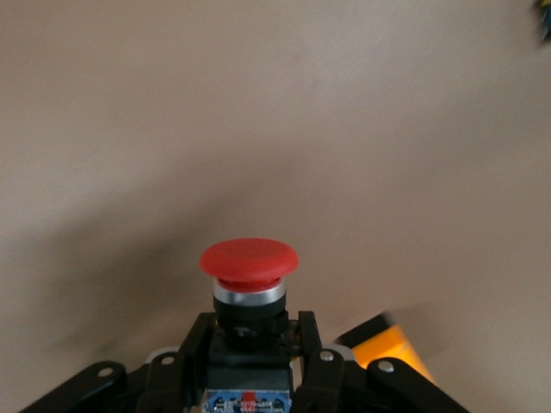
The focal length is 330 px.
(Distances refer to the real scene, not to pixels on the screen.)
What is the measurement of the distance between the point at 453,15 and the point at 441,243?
24.6 centimetres

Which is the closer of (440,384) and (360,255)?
(360,255)

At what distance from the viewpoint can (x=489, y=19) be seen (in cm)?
33.2

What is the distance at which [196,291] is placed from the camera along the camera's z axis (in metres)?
0.404

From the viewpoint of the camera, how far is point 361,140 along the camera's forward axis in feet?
1.186

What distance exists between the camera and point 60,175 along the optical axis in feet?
1.192

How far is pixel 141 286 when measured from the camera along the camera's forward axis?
0.401 m

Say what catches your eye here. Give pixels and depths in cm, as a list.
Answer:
- red mushroom-capped push-button (248, 275): 12.0 cm

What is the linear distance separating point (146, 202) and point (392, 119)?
0.285 meters

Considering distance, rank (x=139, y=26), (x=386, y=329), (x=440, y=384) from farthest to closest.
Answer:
(x=440, y=384) → (x=386, y=329) → (x=139, y=26)

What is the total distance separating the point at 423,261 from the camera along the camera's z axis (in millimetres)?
401

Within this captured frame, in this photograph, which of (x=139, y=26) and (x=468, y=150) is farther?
(x=468, y=150)

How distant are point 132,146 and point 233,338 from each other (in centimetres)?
29.2

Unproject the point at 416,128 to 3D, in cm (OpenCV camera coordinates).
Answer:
(15.0, -8.6, 35.9)

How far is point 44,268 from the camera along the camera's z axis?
1.285 ft

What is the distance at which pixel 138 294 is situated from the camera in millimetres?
404

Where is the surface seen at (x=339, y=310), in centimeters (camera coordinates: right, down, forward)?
(7.8, 12.8, 41.6)

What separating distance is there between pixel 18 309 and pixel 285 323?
1.392 ft
